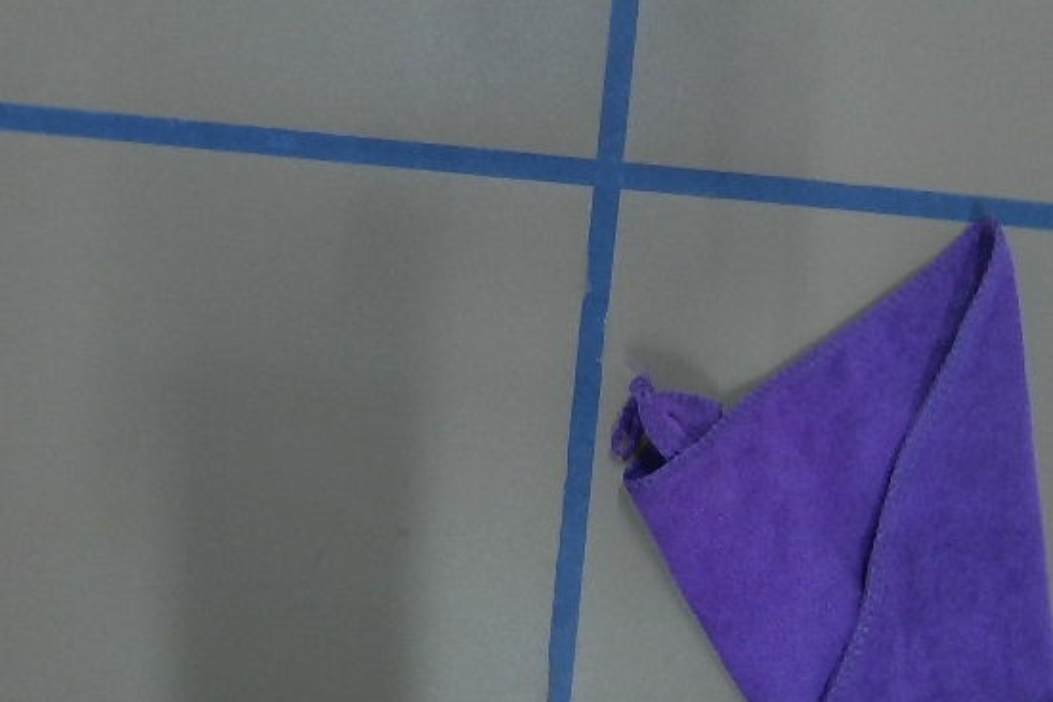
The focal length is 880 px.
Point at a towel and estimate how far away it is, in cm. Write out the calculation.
Position in the image: (845, 523)
Opposite edges: (689, 600), (1039, 521)
Size in the image = √((1039 − 689)² + (600 − 521)²) = 359 px
Actual size ≈ 13.2 cm
Distance from the camera = focal length × actual size / size in the image = 880 × 13.2 / 359 = 32.4 cm
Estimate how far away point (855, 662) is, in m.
0.32
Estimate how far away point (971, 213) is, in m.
0.32
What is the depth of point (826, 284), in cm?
32.2
